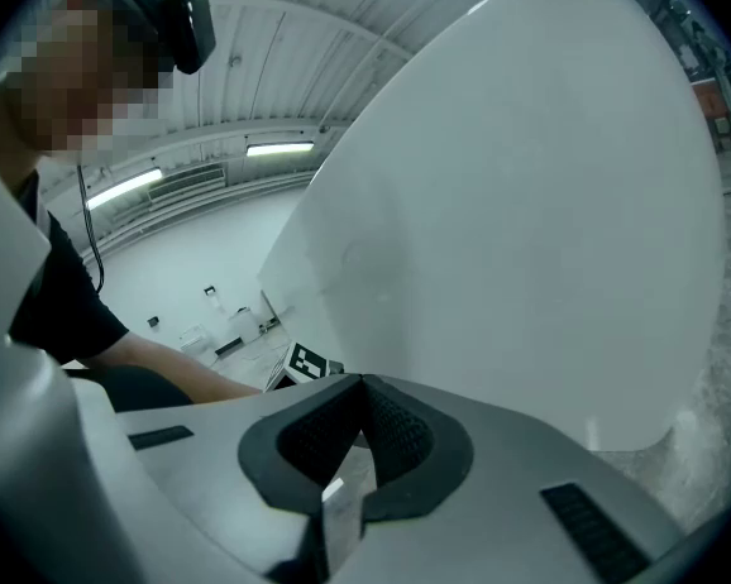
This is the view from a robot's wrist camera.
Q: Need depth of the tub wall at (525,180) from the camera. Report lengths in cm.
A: 14.4 centimetres
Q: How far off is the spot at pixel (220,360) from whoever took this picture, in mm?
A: 2503 millimetres
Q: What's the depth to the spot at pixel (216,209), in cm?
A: 295.9 centimetres
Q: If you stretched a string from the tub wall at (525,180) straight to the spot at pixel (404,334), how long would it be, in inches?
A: 11.6 inches
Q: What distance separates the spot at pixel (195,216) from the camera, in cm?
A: 264.6 centimetres
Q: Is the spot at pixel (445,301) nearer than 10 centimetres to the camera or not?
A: No
